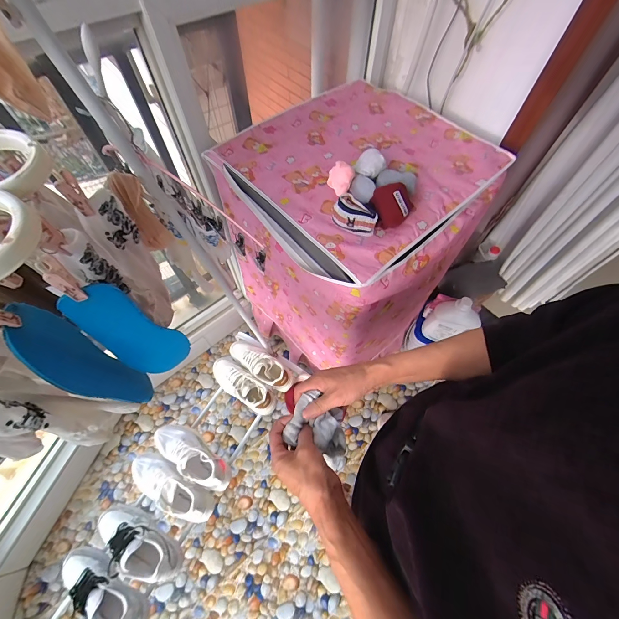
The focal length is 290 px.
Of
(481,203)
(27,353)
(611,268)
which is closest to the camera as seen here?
(27,353)

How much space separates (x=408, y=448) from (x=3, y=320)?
46.0 cm

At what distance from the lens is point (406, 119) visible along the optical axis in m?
0.784

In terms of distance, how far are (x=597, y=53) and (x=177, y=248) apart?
3.428 feet

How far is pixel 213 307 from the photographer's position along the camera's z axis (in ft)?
4.162

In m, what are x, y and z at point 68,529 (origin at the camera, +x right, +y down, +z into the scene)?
(-0.888, 0.811, 1.067)

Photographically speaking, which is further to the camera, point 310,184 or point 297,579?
point 297,579

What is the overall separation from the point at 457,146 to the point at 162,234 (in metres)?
0.728

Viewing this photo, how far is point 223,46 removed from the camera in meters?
0.708

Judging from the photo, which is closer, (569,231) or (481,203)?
(481,203)

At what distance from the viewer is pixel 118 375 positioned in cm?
44.8

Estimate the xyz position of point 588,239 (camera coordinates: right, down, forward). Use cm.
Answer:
(103.9, -26.2, 107.8)

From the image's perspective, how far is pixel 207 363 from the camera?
54.38 inches

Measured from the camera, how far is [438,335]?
1144 mm

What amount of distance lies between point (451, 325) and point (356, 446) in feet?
2.025

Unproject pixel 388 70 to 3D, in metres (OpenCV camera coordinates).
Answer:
(0.262, -0.790, 0.958)

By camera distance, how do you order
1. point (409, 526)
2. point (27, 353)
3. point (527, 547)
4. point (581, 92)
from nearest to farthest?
point (527, 547) < point (409, 526) < point (27, 353) < point (581, 92)

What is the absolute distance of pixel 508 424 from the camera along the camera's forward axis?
0.222 meters

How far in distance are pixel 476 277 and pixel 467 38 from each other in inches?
32.33

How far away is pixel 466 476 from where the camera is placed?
24.7 centimetres

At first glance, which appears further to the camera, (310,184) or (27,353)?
(310,184)

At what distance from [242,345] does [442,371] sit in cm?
84.4

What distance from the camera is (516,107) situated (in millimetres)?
1038
